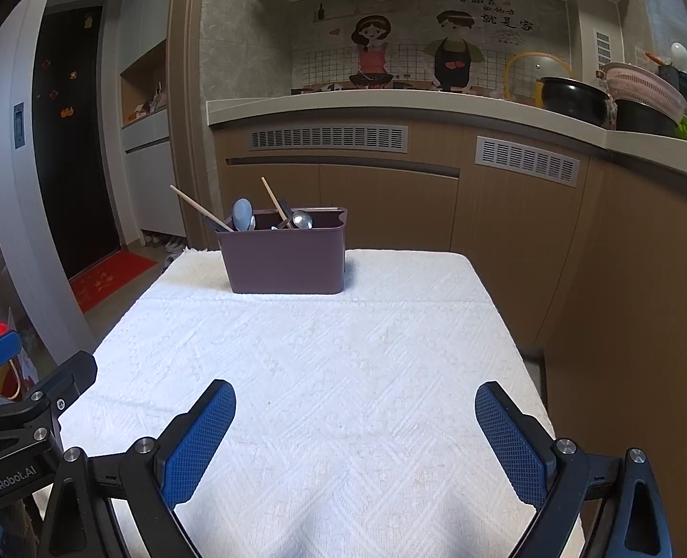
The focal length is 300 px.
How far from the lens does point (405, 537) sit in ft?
0.506

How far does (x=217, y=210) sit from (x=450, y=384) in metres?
1.185

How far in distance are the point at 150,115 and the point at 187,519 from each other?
79.77 inches

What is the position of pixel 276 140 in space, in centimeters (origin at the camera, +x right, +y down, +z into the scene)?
(-23.6, -48.5, 94.2)

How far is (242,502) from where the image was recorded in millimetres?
180

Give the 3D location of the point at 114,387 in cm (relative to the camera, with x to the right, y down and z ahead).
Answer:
(-28.9, 12.9, 27.1)

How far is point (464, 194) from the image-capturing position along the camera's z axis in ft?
2.490

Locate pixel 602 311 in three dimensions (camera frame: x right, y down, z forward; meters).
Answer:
(0.630, 0.068, 0.516)

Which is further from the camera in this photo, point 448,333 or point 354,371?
point 448,333

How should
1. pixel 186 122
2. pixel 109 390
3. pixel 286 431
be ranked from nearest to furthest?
pixel 286 431
pixel 109 390
pixel 186 122

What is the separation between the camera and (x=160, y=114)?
1.315m

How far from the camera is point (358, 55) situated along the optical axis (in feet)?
3.779

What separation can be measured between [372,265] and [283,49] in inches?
56.20

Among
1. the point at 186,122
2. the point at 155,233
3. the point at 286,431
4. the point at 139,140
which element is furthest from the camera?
the point at 155,233

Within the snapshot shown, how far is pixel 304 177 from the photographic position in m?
0.965

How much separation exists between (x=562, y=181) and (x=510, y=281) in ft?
1.145

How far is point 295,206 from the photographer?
1.038 m

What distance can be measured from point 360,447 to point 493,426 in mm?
177

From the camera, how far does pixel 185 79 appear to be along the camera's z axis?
819 millimetres

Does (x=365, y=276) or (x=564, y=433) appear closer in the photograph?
(x=365, y=276)

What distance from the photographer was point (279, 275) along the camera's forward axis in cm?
42.5

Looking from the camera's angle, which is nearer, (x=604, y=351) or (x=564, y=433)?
(x=604, y=351)

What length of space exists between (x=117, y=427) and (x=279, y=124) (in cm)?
96.5
